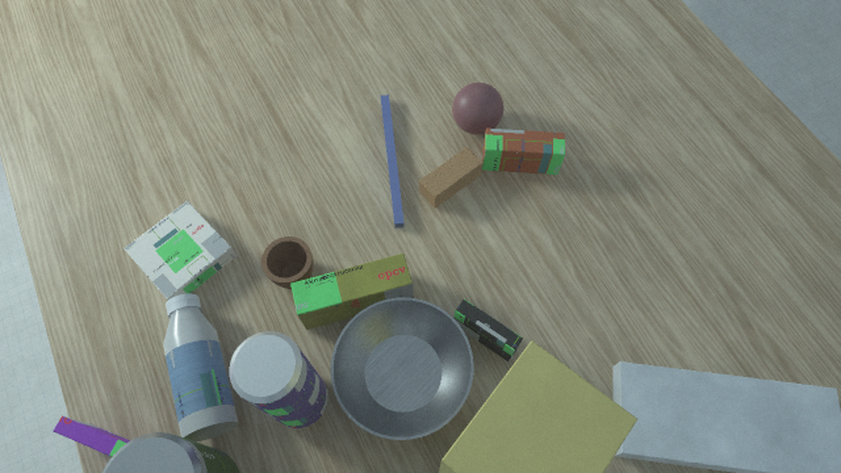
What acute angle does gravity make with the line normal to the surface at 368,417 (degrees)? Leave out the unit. 50
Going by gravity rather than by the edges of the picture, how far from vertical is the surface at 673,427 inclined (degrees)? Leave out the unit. 90
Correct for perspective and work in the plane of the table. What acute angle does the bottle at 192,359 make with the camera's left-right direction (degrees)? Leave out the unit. 69
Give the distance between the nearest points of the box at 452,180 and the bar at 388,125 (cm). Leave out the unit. 2
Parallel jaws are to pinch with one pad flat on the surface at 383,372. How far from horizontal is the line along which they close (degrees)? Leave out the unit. 90
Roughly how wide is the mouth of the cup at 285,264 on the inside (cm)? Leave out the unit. 4
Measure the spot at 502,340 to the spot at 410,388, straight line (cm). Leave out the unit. 10
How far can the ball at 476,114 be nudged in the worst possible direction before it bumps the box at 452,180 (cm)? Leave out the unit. 2
